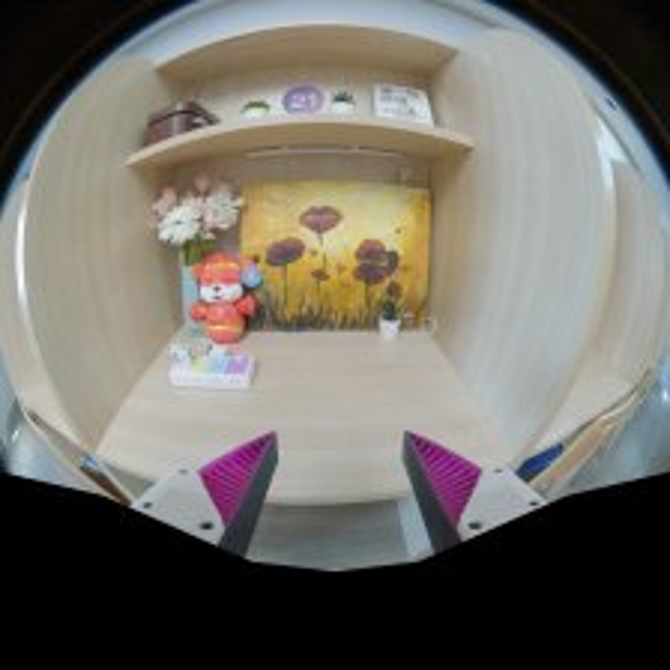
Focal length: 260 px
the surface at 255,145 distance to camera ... 489 mm.
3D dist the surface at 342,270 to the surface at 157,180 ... 581 mm.
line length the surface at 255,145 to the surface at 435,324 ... 659 mm.
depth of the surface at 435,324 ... 670 mm.
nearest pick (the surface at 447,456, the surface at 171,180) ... The surface at 447,456.
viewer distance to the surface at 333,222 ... 622 mm.
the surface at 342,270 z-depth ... 662 mm.
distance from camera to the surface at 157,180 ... 474 mm.
